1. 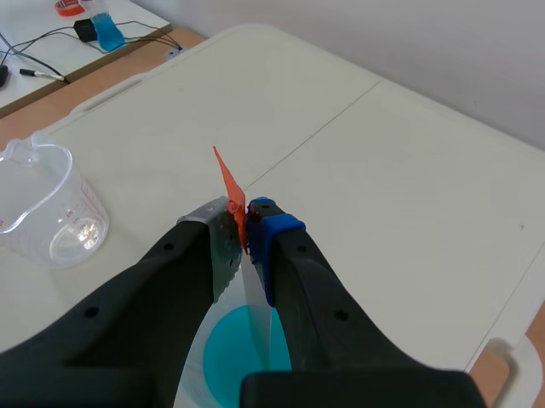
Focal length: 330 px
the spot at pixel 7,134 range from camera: 0.750 m.
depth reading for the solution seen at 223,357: 0.251 m.
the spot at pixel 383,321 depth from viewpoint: 0.272 m.
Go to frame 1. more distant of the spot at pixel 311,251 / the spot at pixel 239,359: The spot at pixel 239,359.
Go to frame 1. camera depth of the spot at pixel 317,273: 0.079 m.
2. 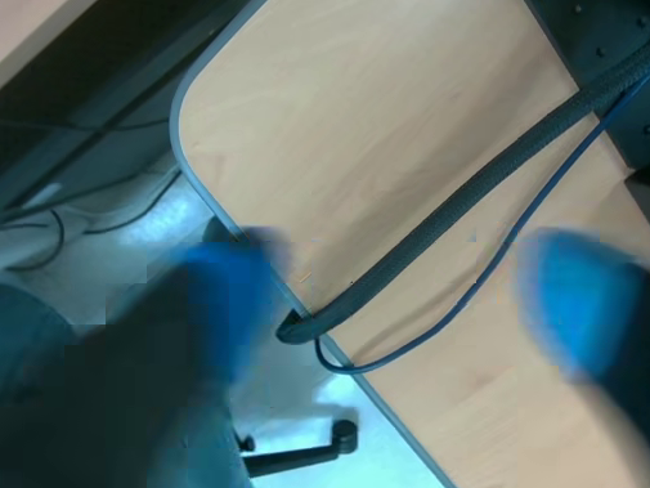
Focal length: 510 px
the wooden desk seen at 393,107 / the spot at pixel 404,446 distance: 1.104 m.
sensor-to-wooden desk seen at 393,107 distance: 0.326 m.
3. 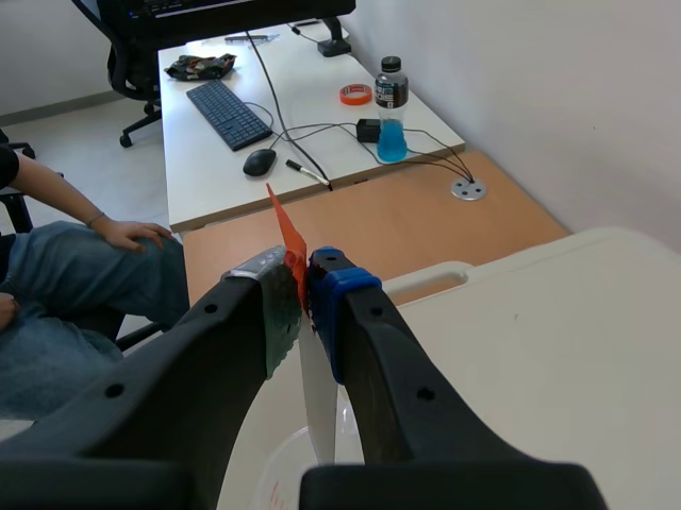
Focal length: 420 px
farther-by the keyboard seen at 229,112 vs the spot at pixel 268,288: 1.029 m.
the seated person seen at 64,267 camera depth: 1.001 m.
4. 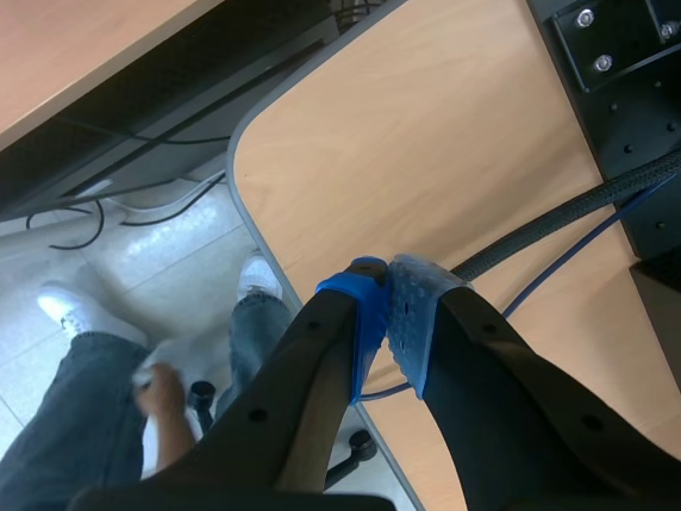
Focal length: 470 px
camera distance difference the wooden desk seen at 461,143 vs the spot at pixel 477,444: 0.240 m.
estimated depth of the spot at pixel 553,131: 0.323 m.
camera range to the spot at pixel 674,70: 0.301 m.
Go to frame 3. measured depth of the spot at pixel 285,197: 0.904 m.
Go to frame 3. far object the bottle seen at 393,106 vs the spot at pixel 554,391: The bottle seen at 393,106.
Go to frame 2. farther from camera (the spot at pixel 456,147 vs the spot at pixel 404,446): The spot at pixel 404,446.
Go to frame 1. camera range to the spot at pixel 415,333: 0.266 m.
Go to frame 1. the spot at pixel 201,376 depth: 0.256 m.
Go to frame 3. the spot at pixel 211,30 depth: 1.100 m.
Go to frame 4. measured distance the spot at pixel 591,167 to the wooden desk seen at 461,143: 0.093 m.
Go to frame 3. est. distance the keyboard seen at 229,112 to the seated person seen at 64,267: 0.573 m.
